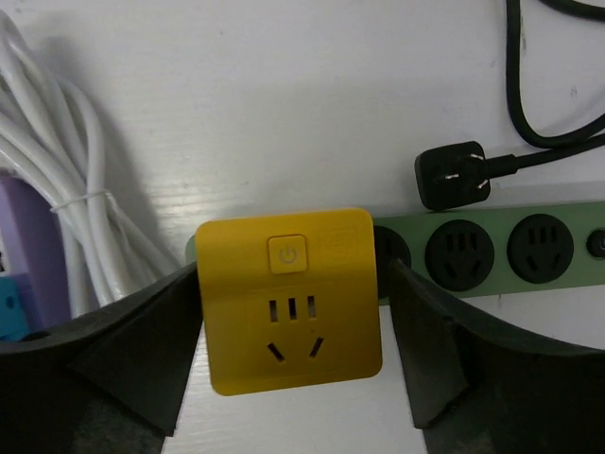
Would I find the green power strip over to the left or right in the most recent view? right
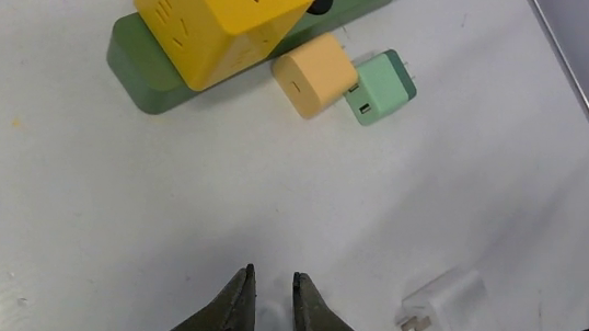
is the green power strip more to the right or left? left
